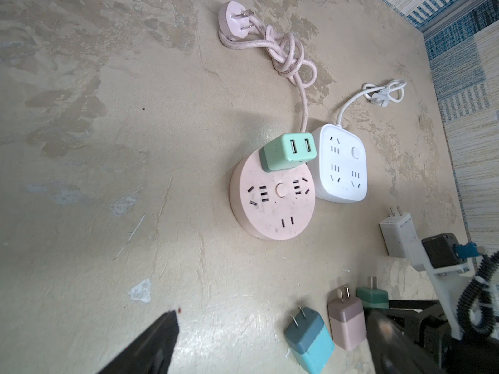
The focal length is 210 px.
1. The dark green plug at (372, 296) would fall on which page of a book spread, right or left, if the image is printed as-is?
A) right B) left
A
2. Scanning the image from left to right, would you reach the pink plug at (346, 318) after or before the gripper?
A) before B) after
B
